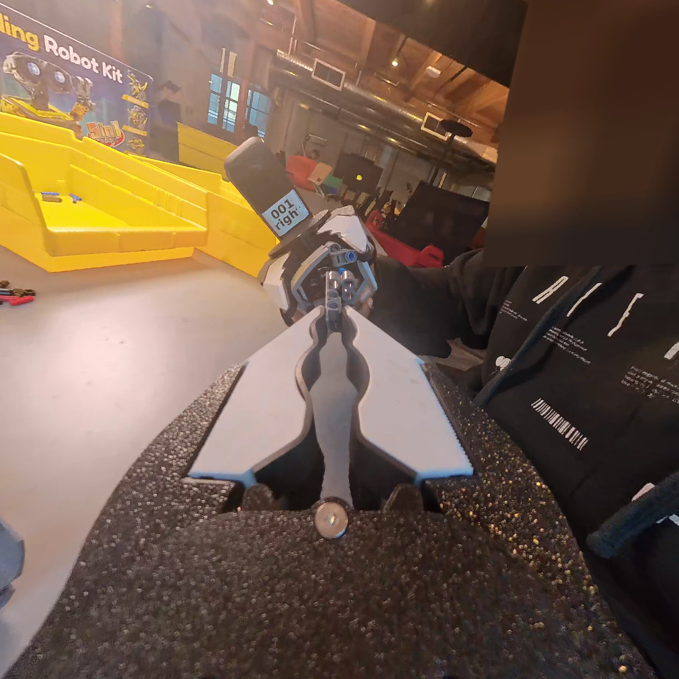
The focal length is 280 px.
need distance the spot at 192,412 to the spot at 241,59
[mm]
about 5946 mm
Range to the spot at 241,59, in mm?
about 4150 mm
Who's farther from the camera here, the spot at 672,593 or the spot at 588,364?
the spot at 588,364
